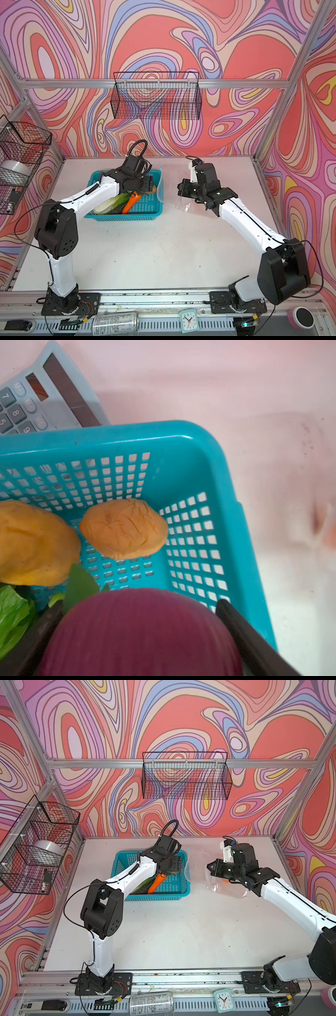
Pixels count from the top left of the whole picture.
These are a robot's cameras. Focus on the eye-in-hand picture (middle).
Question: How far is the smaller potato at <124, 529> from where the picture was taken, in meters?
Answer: About 0.163 meters.

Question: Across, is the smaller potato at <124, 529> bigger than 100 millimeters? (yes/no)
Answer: no

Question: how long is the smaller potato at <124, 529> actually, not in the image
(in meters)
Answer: 0.077 meters end to end.

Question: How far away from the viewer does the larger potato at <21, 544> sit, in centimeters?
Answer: It's roughly 14.2 centimeters from the lens.

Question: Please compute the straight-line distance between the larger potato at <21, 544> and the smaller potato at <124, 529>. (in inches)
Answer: It's about 3.1 inches.

